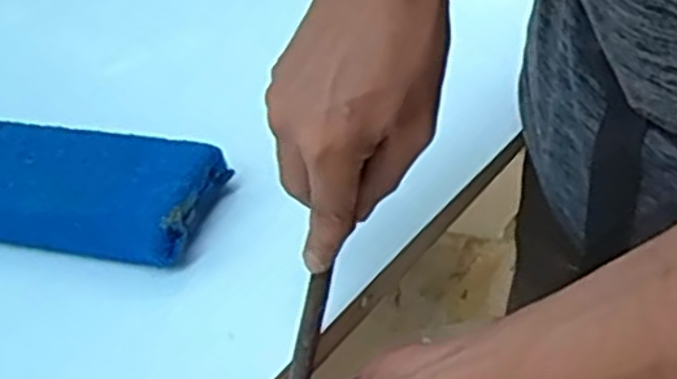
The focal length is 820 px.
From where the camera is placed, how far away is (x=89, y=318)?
486mm

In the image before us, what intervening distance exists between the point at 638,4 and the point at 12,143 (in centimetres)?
42.4

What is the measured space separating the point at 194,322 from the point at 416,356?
13.1 centimetres

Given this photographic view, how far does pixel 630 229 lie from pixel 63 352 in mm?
328

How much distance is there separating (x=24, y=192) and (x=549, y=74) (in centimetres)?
33.6

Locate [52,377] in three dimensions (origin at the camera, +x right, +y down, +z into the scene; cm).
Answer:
(-15.9, 10.5, 45.8)

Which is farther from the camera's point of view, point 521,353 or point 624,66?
point 521,353

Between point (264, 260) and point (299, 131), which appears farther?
point (264, 260)

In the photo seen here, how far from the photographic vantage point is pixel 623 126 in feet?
1.366

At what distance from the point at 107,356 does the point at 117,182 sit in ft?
0.383

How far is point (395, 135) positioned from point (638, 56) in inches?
4.87

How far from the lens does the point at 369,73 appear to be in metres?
0.367

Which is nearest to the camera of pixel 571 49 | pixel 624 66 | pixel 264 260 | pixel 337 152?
pixel 624 66

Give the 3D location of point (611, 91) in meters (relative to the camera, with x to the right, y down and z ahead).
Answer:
(0.142, -0.051, 0.420)

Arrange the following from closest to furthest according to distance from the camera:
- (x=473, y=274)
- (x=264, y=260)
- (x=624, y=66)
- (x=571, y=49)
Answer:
(x=624, y=66), (x=571, y=49), (x=264, y=260), (x=473, y=274)

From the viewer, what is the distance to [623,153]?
42.4cm

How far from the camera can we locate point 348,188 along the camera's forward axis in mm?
393

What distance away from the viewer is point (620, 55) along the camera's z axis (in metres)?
0.314

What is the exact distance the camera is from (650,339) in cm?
34.0

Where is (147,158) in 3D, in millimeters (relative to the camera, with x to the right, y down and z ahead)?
(-127, -20, 543)

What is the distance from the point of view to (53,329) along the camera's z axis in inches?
18.97

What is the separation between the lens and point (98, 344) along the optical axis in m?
0.472

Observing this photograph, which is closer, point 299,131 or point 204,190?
point 299,131
